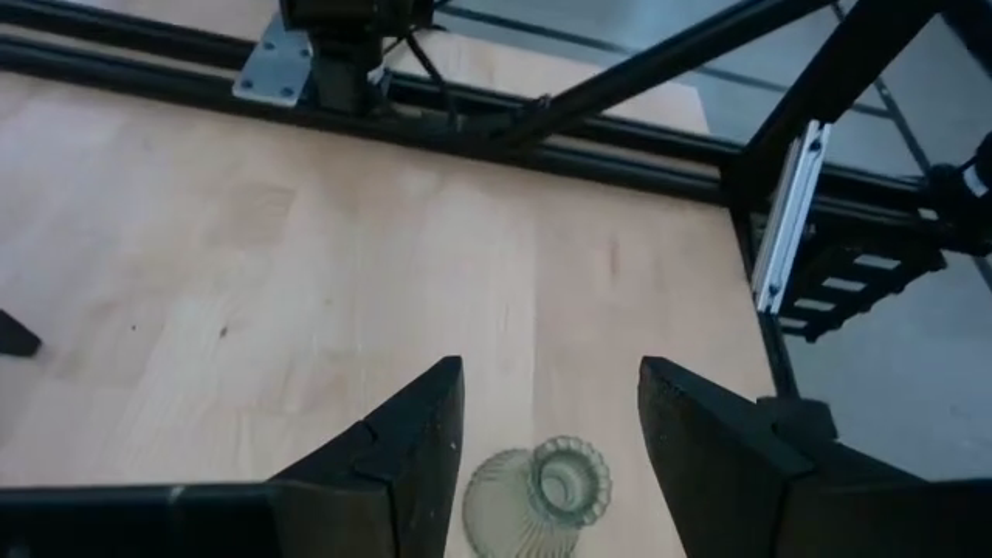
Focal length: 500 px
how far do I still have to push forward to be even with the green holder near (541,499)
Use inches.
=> The fingertips would draw even with the green holder near (541,499) after a forward move of 2.9 inches.
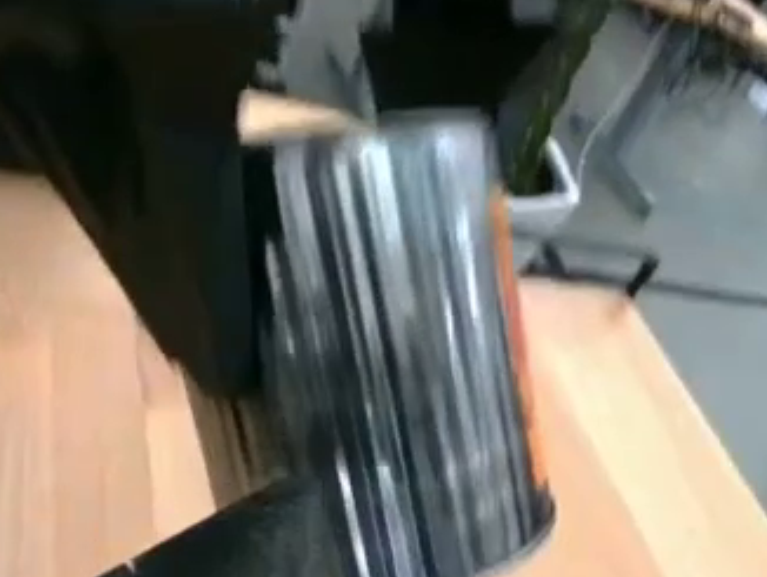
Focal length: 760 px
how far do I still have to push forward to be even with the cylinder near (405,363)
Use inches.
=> The fingertips would draw even with the cylinder near (405,363) after a forward move of 1.4 inches.
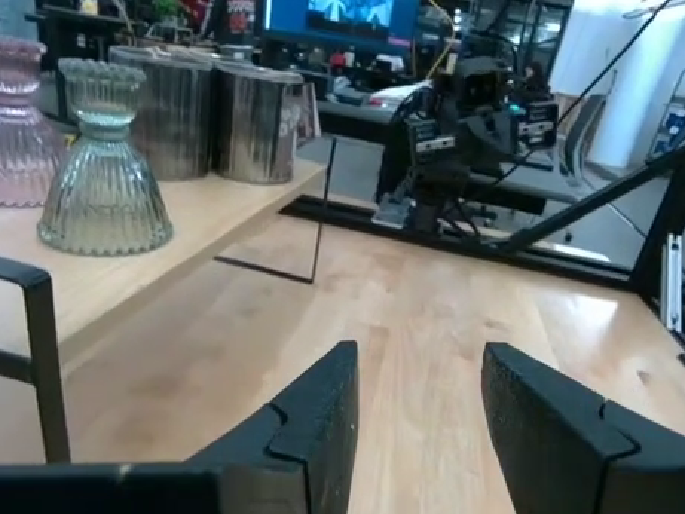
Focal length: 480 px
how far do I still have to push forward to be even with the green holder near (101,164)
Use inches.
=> The fingertips would draw even with the green holder near (101,164) after a forward move of 6.2 inches.
